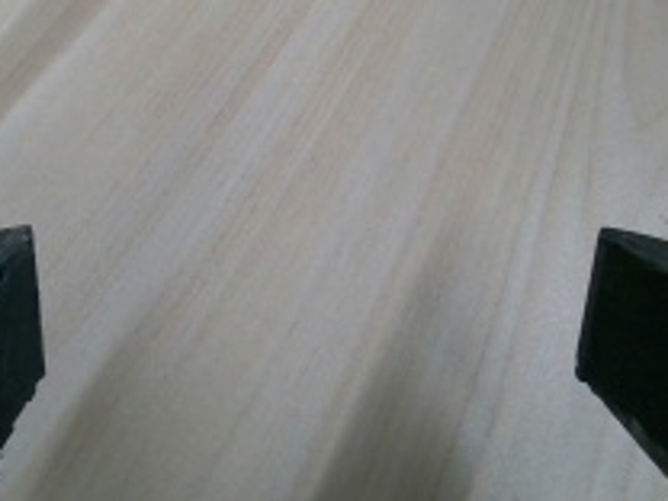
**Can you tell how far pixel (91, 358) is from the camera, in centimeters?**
The camera is 11.9 centimeters from pixel (91, 358).

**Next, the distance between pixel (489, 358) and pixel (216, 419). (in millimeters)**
Best guess: 52 millimeters.

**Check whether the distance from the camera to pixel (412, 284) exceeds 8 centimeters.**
yep

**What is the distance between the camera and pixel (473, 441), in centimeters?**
Its depth is about 12.8 centimeters.

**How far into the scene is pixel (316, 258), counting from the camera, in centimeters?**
I'd say 13.6 centimeters.

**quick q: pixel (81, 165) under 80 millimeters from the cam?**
nope

